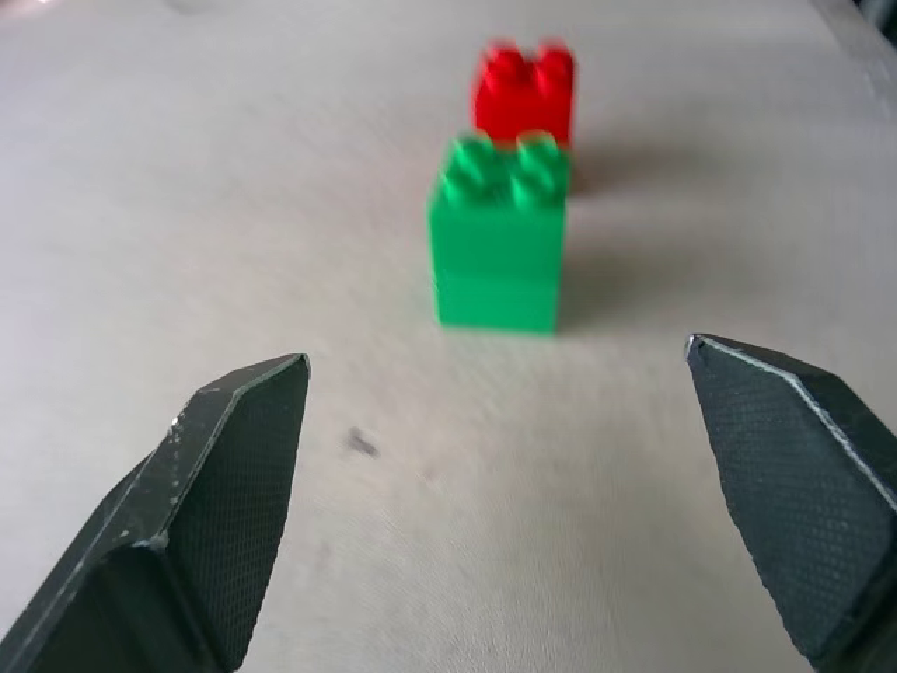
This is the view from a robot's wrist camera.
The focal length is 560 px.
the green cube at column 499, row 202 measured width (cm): 3.8
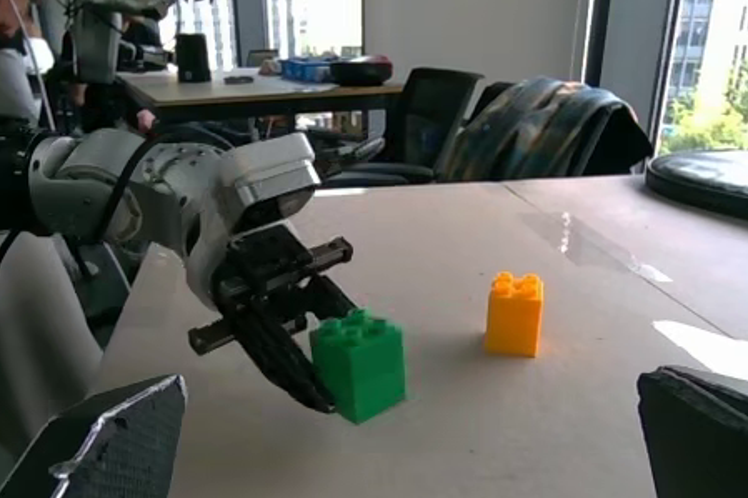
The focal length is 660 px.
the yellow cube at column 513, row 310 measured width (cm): 3.1
